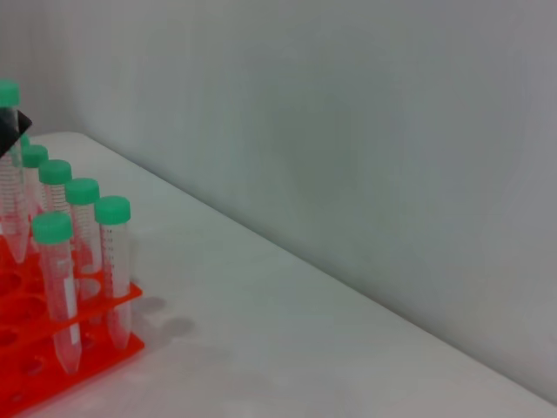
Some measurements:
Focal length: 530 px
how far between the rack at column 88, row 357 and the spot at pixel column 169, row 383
~2.2 inches.
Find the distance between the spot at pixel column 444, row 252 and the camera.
~15.7 inches.
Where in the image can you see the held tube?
column 10, row 174
